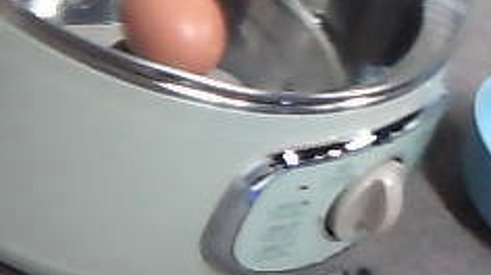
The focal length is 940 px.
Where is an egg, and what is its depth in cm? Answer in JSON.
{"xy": [173, 17], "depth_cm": 42.0}
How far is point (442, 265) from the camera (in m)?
0.482
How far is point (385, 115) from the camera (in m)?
0.348
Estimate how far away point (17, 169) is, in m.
0.332
